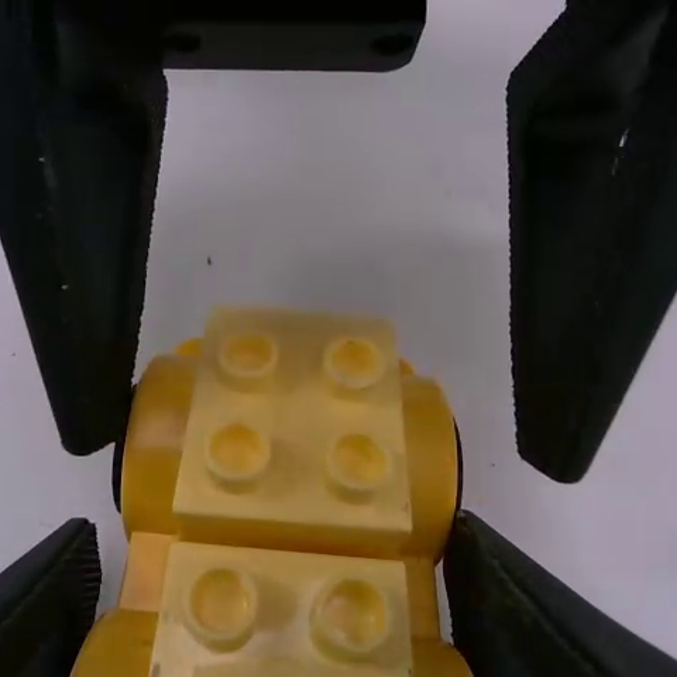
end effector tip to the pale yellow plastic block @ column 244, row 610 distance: 2.8 cm
